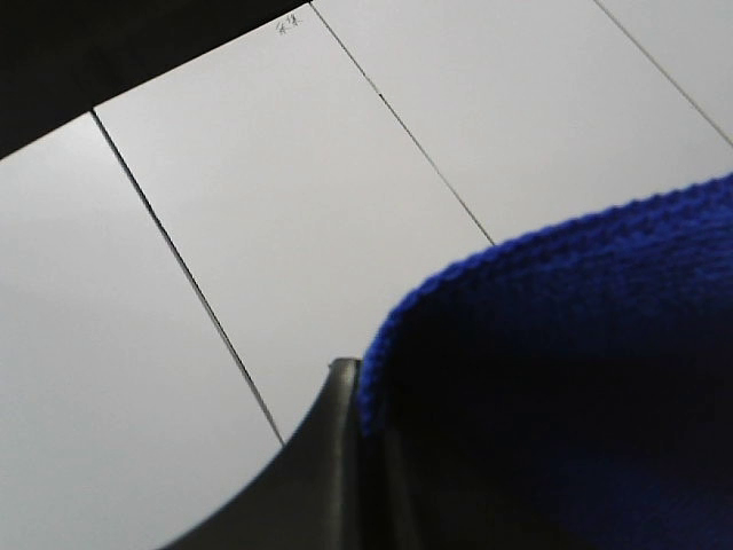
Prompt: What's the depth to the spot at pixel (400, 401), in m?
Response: 0.10 m.

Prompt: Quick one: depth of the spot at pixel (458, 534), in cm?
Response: 6 cm.

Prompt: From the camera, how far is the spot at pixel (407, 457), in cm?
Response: 8 cm.

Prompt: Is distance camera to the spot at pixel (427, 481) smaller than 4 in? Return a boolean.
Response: True

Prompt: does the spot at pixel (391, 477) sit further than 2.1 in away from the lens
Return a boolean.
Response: True

